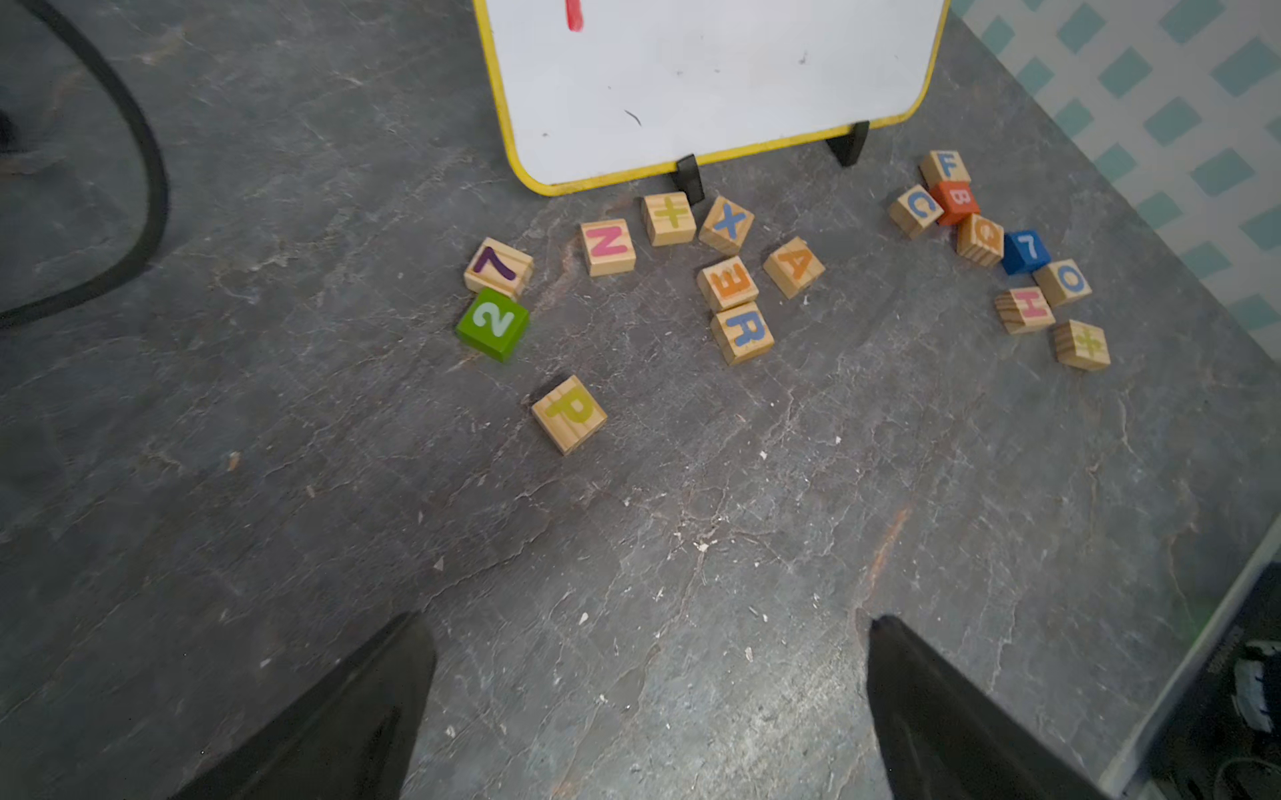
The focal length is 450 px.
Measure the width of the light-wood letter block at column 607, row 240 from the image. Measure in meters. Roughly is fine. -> 0.03 m
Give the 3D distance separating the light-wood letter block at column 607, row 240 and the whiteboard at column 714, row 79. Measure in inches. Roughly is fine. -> 5 in
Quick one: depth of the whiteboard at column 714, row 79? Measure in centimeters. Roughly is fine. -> 29 cm
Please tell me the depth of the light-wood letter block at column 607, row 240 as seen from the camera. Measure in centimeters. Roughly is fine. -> 29 cm
